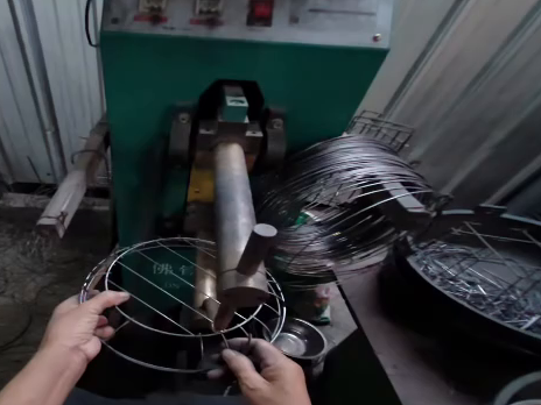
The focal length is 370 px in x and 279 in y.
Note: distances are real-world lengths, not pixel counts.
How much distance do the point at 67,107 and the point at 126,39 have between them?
2.655 ft

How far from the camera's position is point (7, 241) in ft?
3.997

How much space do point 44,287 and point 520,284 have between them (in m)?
1.225

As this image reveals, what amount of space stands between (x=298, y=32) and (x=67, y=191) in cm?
38.2

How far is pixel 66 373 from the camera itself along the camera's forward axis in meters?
0.277

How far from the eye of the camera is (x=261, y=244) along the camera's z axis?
26.6cm

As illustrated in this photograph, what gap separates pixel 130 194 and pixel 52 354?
1.345 feet

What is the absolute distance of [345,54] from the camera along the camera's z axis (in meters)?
0.544

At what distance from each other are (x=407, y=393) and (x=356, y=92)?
0.595m

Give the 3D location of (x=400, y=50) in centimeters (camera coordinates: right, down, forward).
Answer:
(31.9, -53.0, 122.9)

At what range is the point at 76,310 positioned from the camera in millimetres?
329

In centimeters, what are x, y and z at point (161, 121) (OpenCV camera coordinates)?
(-15.8, -15.6, 54.2)

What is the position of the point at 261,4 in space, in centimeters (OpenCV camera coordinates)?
(-1.9, -30.5, 50.1)

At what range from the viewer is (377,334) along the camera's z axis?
708 millimetres

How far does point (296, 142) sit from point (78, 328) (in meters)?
0.460

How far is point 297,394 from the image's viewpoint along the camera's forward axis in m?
0.313

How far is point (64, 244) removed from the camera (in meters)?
1.167

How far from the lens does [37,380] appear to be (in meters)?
0.255
